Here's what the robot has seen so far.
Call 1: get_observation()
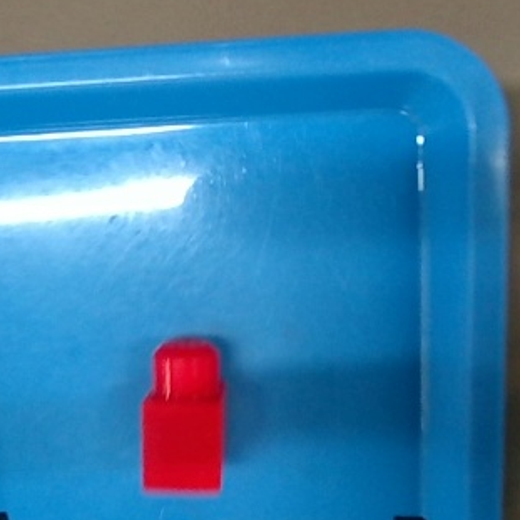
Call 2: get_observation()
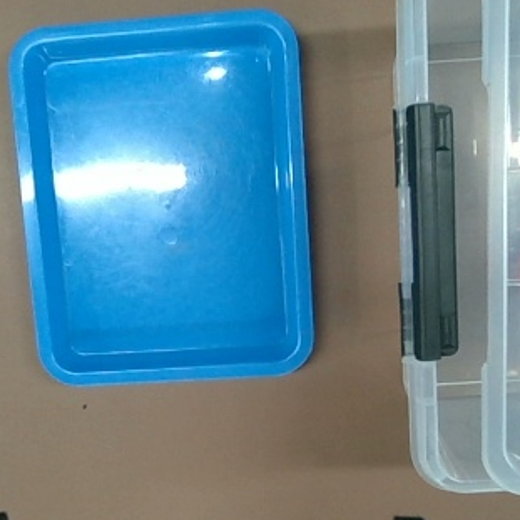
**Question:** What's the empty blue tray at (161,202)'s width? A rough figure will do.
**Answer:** 26 cm.

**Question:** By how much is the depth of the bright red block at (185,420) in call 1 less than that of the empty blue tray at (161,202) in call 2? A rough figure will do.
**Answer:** 38 cm.

